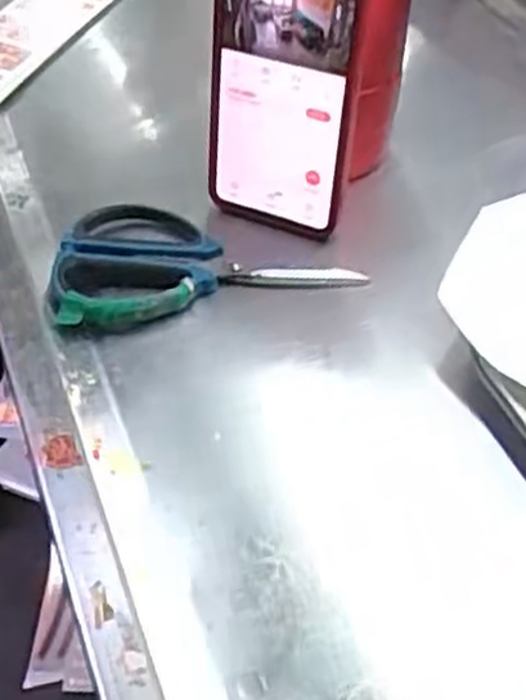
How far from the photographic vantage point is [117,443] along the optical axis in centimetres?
42.9

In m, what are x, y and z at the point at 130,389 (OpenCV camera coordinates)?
(-0.066, 0.020, 0.452)

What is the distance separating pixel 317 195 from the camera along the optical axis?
50.1 cm

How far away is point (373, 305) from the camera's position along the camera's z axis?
493mm

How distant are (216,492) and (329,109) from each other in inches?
8.13

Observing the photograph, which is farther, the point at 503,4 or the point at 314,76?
the point at 503,4

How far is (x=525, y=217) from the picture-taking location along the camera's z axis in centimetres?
46.9

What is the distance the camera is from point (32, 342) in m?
0.463

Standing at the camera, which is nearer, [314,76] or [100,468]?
[100,468]

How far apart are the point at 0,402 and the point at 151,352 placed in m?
0.331

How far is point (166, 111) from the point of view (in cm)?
116.5

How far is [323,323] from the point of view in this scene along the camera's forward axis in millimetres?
484

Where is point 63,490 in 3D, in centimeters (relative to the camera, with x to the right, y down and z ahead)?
(-9.0, 6.3, 40.8)

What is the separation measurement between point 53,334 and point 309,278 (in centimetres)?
14.0

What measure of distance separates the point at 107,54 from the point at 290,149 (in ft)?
2.112

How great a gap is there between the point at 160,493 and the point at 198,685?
9.2 cm

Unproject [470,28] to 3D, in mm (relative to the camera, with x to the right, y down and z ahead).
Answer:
(159, -247, 695)

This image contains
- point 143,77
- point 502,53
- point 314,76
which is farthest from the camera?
point 143,77

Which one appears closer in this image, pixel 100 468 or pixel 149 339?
pixel 100 468

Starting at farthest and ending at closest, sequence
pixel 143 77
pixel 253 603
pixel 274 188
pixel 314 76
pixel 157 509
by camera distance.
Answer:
pixel 143 77, pixel 274 188, pixel 314 76, pixel 157 509, pixel 253 603

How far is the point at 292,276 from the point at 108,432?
13.5cm

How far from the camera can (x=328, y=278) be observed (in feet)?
1.623

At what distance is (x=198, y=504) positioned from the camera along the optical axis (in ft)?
1.330
